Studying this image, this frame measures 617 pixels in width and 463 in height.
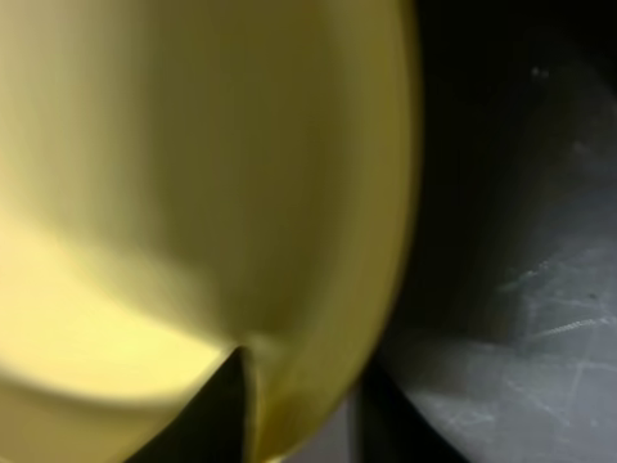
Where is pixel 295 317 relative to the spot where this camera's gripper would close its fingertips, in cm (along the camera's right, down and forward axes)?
(0.0, -1.6, -0.3)

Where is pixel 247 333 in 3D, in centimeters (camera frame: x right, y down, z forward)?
(-1.4, 2.4, 9.7)

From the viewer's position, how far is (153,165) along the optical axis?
89 millimetres

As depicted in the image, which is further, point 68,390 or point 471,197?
point 68,390

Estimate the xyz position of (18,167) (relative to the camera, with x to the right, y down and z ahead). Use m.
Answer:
(-0.072, -0.016, 0.101)

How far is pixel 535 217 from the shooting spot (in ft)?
0.245

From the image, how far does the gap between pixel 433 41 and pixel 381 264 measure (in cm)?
4.1

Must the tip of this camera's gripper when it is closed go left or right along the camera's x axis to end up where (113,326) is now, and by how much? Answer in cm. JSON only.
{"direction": "left", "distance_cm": 4.9}

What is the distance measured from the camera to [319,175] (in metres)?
0.080

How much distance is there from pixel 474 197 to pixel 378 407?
4.2 centimetres

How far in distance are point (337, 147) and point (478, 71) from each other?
26mm

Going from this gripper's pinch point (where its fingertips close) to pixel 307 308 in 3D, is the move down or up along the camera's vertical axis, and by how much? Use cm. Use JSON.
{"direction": "up", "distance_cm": 1.8}

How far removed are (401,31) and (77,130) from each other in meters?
0.072

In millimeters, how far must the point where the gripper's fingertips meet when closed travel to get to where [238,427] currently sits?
22

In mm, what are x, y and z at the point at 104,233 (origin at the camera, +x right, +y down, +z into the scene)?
(-50, 0, 100)

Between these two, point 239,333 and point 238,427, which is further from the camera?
point 239,333

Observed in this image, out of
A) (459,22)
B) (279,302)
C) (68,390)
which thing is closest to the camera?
(459,22)

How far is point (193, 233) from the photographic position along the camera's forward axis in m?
0.093

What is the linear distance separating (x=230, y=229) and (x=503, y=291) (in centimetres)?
5.6

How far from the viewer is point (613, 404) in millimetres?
84

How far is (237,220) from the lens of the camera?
88 mm

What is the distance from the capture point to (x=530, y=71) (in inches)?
2.62

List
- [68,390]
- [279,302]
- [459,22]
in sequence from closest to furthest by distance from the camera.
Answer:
1. [459,22]
2. [279,302]
3. [68,390]

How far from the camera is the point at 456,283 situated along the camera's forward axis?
0.083m

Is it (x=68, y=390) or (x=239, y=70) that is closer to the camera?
(x=239, y=70)

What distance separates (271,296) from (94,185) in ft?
0.161

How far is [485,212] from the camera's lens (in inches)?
3.02
